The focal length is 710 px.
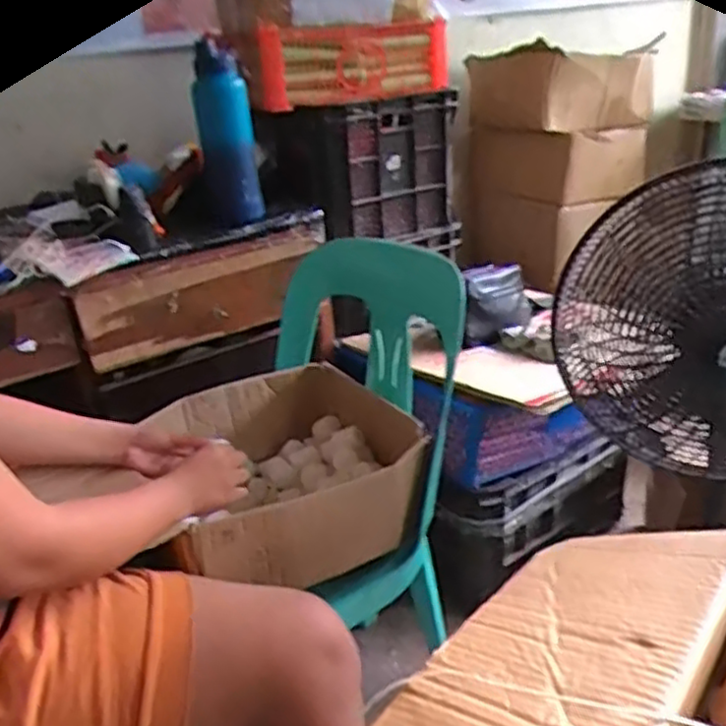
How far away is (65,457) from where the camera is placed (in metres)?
1.061

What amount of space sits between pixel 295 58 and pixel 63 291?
2.031ft

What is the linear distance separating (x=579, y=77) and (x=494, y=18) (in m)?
0.499

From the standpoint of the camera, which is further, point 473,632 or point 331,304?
point 331,304

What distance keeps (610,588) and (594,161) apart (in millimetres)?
1740

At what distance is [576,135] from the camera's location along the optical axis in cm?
196.7

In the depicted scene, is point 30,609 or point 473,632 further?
point 30,609

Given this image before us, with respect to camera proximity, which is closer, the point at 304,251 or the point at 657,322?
the point at 657,322

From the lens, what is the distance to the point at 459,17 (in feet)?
6.954

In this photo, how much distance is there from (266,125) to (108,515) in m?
0.792

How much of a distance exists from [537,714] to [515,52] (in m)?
1.932

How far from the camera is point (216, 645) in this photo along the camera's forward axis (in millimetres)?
708

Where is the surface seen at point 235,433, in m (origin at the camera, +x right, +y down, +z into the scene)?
(-0.207, 0.114, 1.160)

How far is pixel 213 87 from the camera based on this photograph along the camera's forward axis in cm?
114.1

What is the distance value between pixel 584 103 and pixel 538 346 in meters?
0.990

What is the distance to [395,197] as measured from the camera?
1474mm

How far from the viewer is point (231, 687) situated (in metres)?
0.721

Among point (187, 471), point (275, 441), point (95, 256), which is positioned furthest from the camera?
point (275, 441)

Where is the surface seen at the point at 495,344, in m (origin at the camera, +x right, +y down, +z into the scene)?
(0.260, -0.036, 1.405)

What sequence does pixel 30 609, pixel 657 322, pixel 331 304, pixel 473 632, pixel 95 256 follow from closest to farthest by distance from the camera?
1. pixel 473 632
2. pixel 30 609
3. pixel 657 322
4. pixel 95 256
5. pixel 331 304

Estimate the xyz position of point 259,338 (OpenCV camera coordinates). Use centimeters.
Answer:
(-19.0, -4.4, 130.9)

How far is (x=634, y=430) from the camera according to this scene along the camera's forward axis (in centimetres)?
100.2

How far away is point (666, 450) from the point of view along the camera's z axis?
40.24 inches
